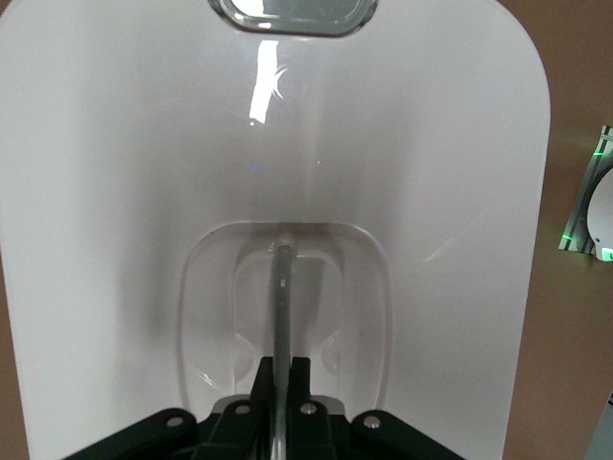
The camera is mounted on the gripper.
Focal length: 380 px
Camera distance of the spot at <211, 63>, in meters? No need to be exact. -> The camera is separated from the spot at <211, 63> by 0.16 m.
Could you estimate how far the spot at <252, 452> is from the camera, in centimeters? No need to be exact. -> The camera is separated from the spot at <252, 452> by 10 cm.
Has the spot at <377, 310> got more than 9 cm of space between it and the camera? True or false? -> true
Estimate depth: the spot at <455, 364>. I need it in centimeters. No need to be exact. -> Measured from the camera, the spot at <455, 364> is 20 cm away.
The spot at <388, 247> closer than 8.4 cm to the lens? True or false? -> false
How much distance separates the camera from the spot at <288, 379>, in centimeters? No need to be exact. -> In camera coordinates, the spot at <288, 379> has a depth of 14 cm.
